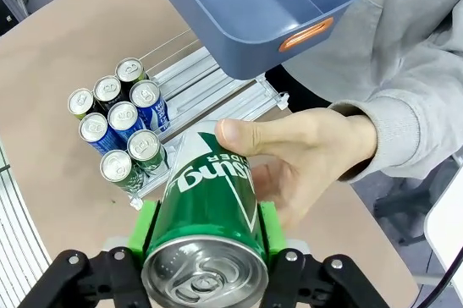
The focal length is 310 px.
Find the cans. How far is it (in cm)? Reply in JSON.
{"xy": [123, 127], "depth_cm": 48.3}
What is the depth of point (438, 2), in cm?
30.5
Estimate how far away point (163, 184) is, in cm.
58.9
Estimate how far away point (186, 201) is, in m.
0.115
